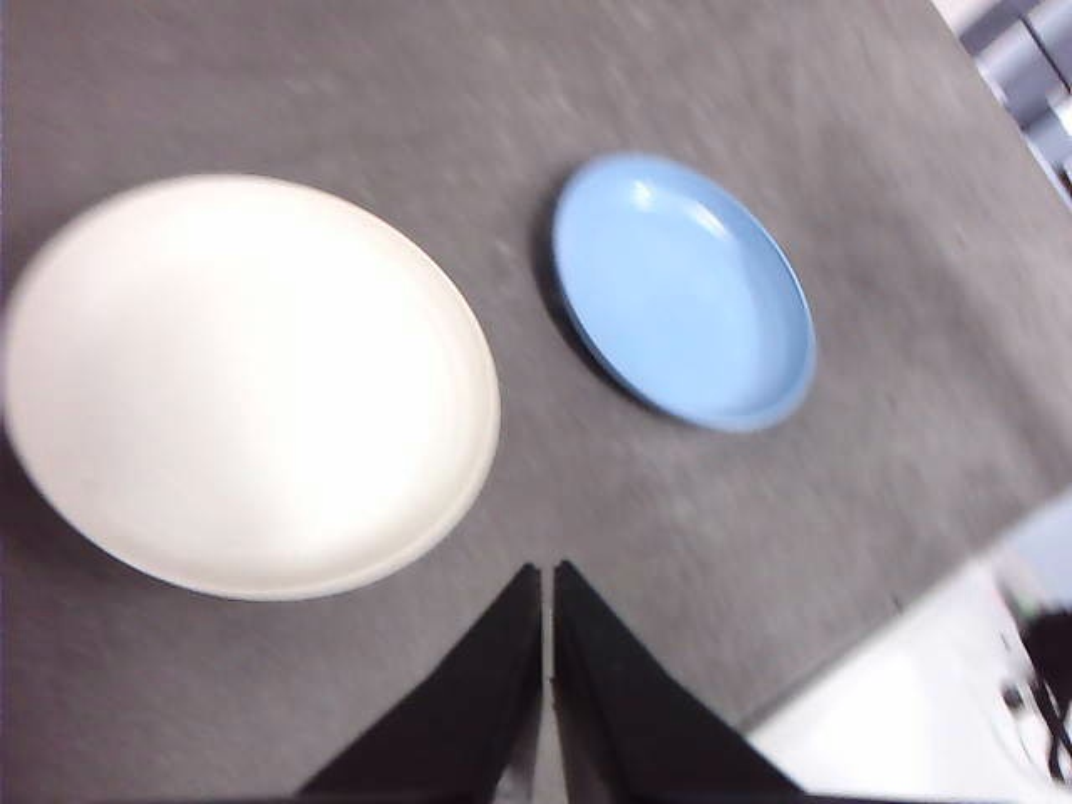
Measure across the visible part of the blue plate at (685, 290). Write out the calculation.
True span ≈ 20.8 cm
Opposite edges: (566, 180), (794, 409)
Apparent span = √((794 - 566)² + (409 - 180)²) = 323 px
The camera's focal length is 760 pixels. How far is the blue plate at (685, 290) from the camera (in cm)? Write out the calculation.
Depth = focal length · true span / apparent span = 760 · 20.8 / 323 = 48.9 cm
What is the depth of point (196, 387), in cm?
33.3
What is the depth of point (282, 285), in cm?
37.3
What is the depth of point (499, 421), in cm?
40.7
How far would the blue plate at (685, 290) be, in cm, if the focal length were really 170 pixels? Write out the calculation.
Depth = focal length · true span / apparent span = 170 · 20.8 / 323 = 10.9 cm
